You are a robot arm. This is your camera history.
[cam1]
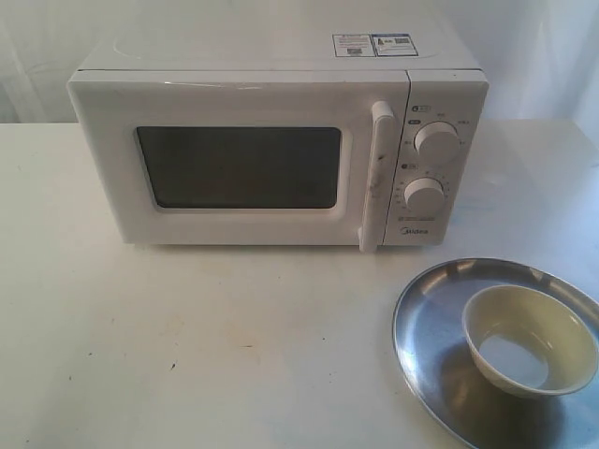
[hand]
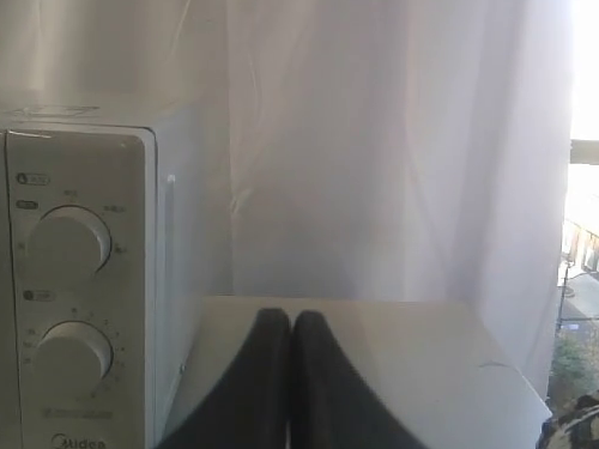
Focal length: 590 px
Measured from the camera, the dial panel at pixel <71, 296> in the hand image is 13.2 in away.
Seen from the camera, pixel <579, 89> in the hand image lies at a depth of 25.9 in.
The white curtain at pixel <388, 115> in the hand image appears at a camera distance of 25.9 in.
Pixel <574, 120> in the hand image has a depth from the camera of 26.4 in.
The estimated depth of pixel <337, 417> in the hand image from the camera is 3.1 in.
